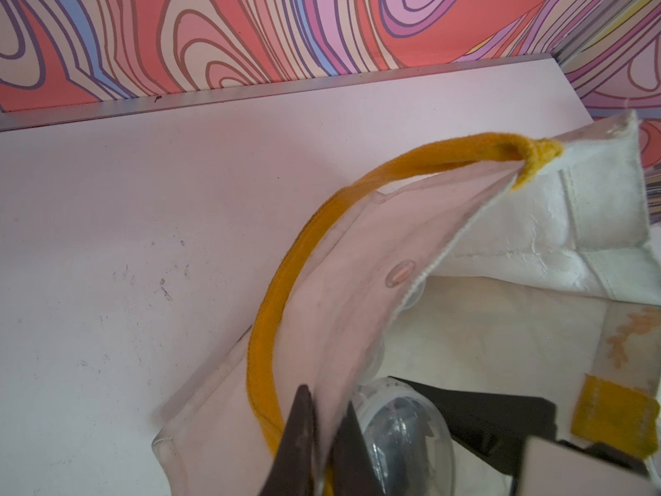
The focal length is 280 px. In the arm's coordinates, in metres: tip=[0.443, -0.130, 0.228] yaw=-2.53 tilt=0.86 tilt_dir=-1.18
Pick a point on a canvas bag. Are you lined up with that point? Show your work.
Canvas bag: pixel (605, 207)
Going straight down, the gripper lands at: (263, 373)
Gap right in the picture ≈ 0.174 m
Gap up in the picture ≈ 0.089 m
Picture right, in the arm's axes = (cos(yaw), sin(yaw)) = (cos(-2.53), sin(-2.53)) = (-0.819, -0.574)
Picture up, in the arm's axes = (-sin(yaw), cos(yaw)) = (0.574, -0.819)
Move = gap right × picture right + gap up × picture up = 0.174 × (-0.819, -0.574) + 0.089 × (0.574, -0.819) = (-0.091, -0.173) m
New position = tip + move = (0.443, -0.130) + (-0.091, -0.173) = (0.352, -0.303) m
Length of the move = √((-0.091)² + (-0.173)²) = 0.195 m
Lined up (within 0.02 m)? 0.195 ≥ 0.02, so no
